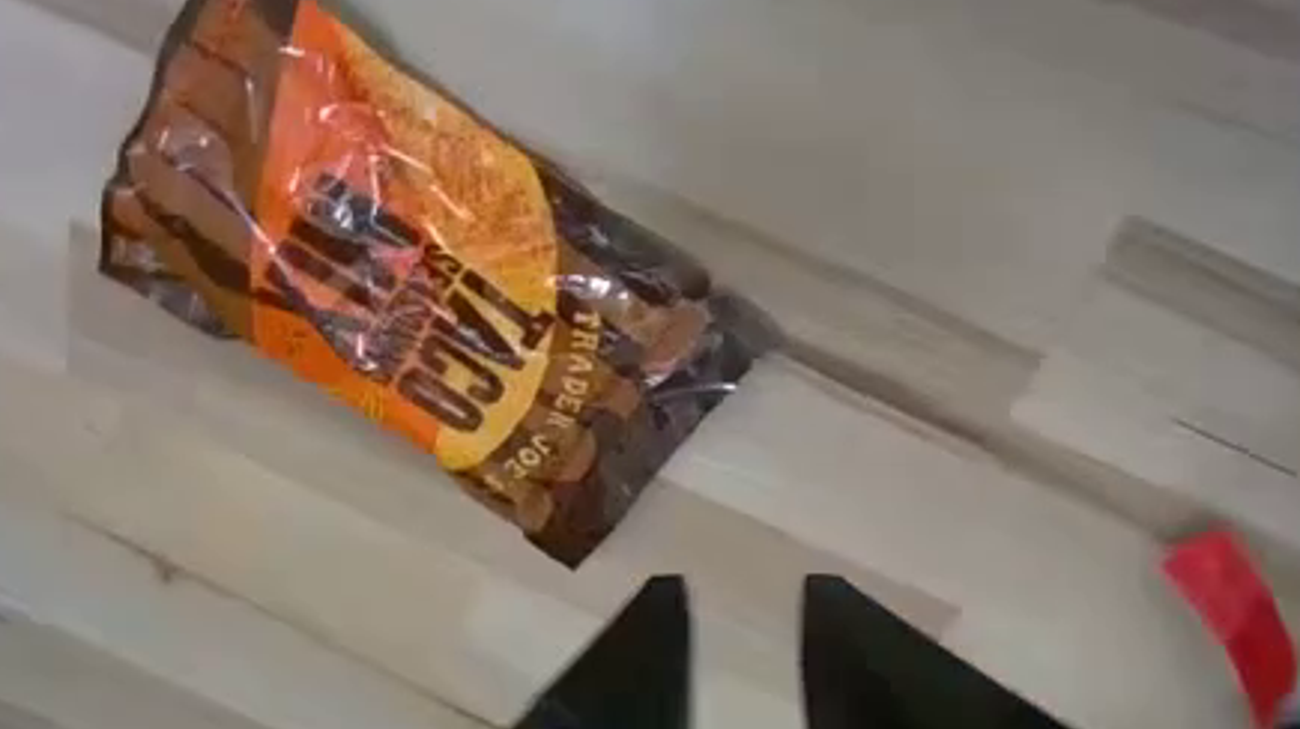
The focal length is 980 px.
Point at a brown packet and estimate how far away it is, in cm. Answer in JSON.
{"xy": [339, 225], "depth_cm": 18.6}
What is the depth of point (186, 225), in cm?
19.0
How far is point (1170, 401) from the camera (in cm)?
17.8
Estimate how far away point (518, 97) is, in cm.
18.1
